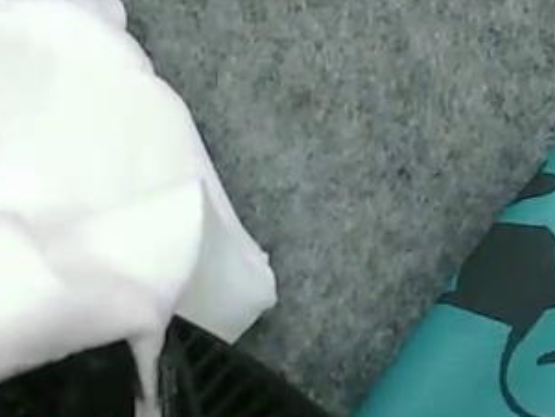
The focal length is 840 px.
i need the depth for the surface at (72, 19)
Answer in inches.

5.1 in from the camera.

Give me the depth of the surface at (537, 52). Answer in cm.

It's roughly 19.0 cm from the lens.

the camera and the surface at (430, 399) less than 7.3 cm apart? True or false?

false

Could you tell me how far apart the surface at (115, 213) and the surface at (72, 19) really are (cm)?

It comes to 3.2 cm.

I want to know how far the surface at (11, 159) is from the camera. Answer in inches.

I'd say 4.9 in.

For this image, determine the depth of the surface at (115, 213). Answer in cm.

I'd estimate 12.4 cm.

